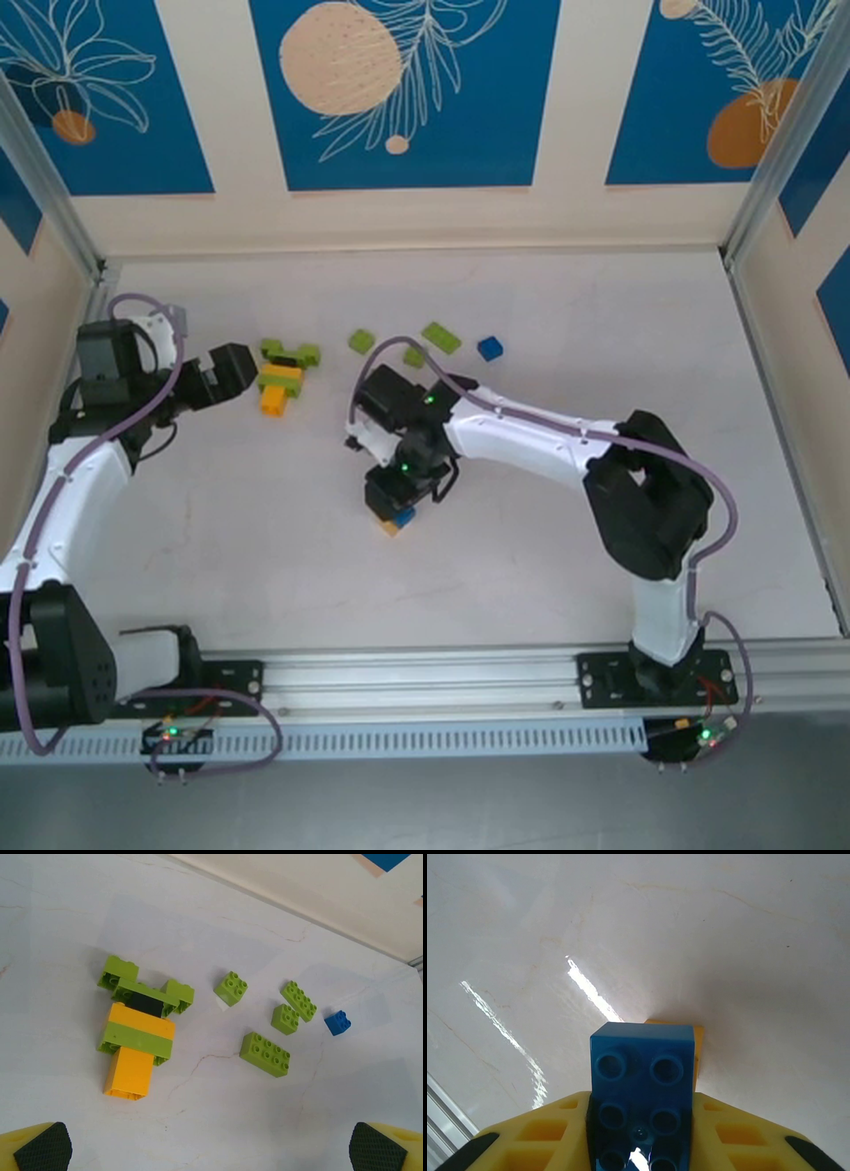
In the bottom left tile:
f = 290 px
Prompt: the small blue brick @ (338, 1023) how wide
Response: 35 mm

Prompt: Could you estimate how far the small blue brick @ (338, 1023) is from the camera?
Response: 459 mm

